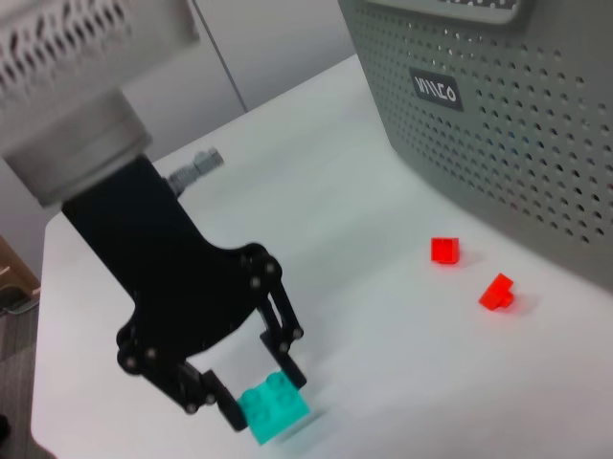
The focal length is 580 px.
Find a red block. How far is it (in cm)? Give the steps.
Pixel: (445, 248)
Edges: (431, 251), (458, 251)
Span in the image = 458 - 431 = 27 px
True span: about 1.8 cm
Depth = focal length * true span / span in the image = 580 * 1.8 / 27 = 38.7 cm
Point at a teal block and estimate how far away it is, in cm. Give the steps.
Pixel: (273, 405)
Edges: (247, 422), (296, 389)
Span in the image = sqrt((296 - 247)^2 + (422 - 389)^2) = 59 px
True span: about 3.1 cm
Depth = focal length * true span / span in the image = 580 * 3.1 / 59 = 30.5 cm
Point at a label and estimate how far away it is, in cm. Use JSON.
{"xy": [437, 88], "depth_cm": 35.2}
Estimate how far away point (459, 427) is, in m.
0.29
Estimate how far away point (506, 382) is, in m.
0.30
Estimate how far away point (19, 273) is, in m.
2.09
